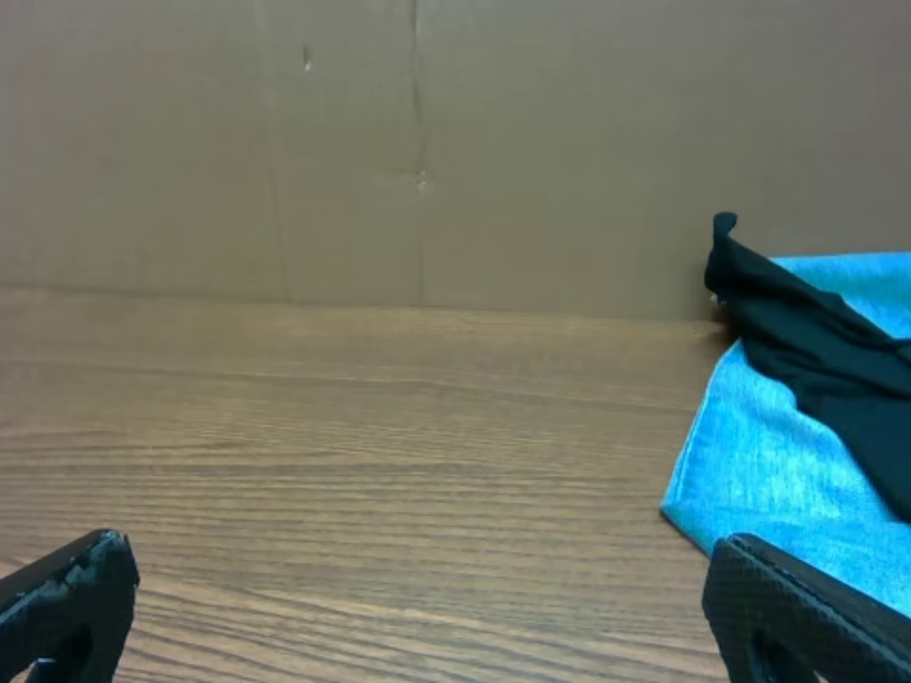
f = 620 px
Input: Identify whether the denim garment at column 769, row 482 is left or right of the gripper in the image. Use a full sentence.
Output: In the photo, the denim garment at column 769, row 482 is found to the right of the gripper.
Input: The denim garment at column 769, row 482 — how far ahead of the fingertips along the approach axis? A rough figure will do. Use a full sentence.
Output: The approach-axis offset between the TCP and the denim garment at column 769, row 482 is 230 mm.
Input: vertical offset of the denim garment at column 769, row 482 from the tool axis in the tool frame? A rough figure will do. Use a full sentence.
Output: In the end effector's frame, the vertical correction needed to align with the denim garment at column 769, row 482 is 162 mm down.
